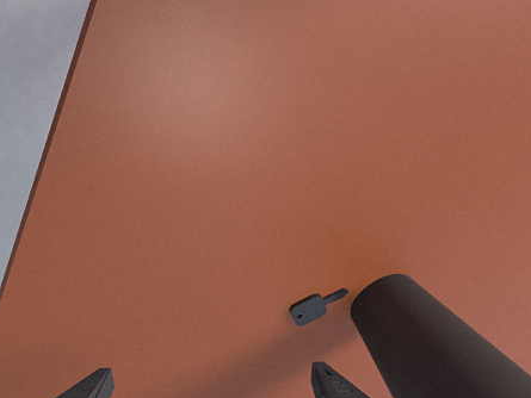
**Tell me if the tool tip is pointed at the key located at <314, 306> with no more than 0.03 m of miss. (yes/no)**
No.

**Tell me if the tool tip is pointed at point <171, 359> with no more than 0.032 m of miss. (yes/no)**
No.

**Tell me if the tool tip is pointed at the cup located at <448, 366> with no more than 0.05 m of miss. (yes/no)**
No.

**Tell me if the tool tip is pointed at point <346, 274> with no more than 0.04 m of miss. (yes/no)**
No.

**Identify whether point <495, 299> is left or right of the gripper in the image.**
Going by the photo, right.

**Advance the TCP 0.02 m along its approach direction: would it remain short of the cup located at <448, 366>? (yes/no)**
Yes.

